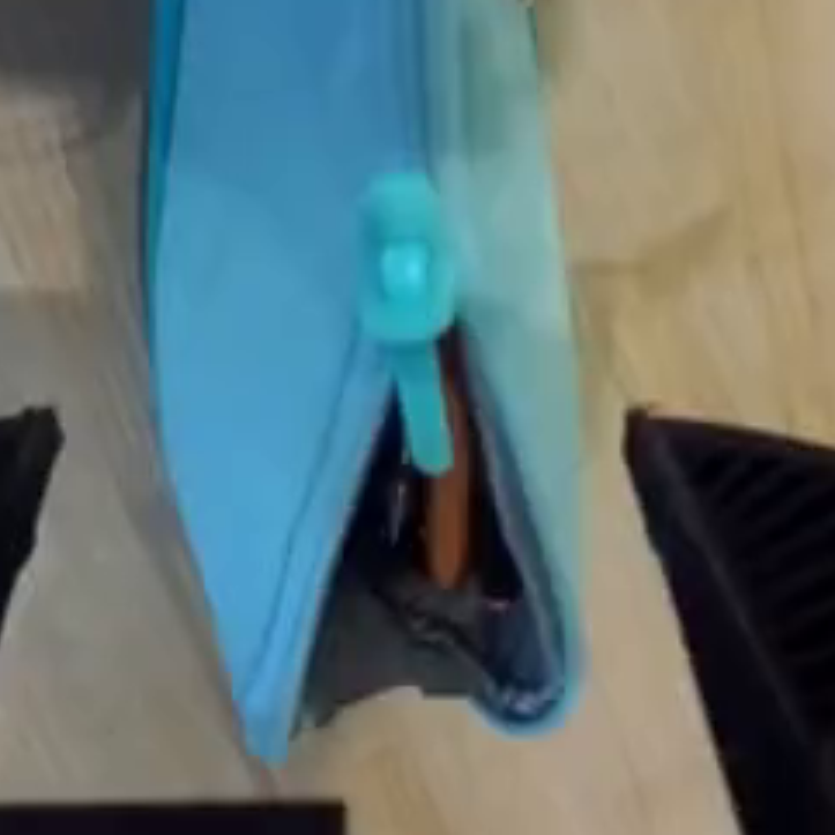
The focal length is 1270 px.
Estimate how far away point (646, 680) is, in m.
0.385
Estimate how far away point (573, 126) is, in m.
0.333
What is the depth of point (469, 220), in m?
0.236
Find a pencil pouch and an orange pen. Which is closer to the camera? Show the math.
Pencil pouch: at (317, 251), depth ≈ 24.9 cm
Orange pen: at (434, 500), depth ≈ 27.6 cm
Compare the depths: 24.9 < 27.6
Closer to the camera: pencil pouch
